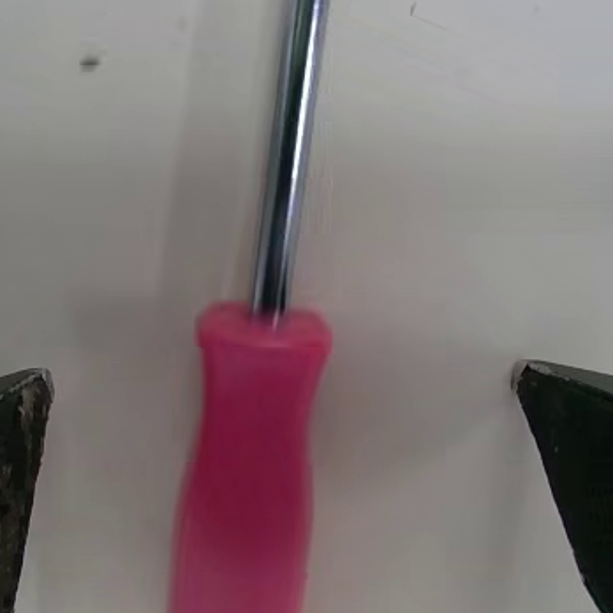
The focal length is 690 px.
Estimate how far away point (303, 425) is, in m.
0.098
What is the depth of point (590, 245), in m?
0.093
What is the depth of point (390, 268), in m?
0.095
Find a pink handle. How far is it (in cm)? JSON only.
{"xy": [245, 495], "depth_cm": 9.7}
